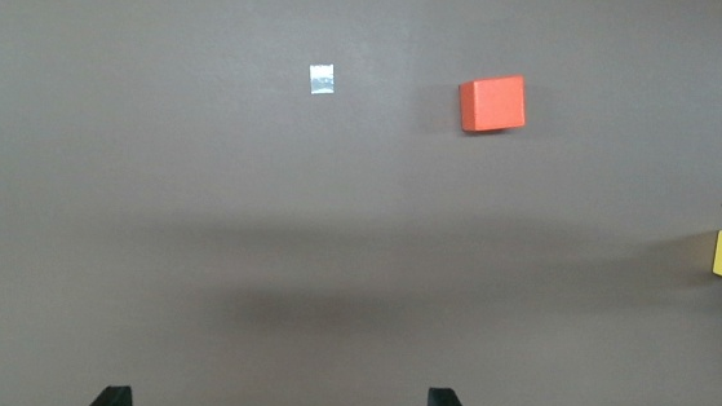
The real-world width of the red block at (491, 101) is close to 5.9 centimeters.
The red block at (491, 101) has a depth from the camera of 49.1 centimeters.
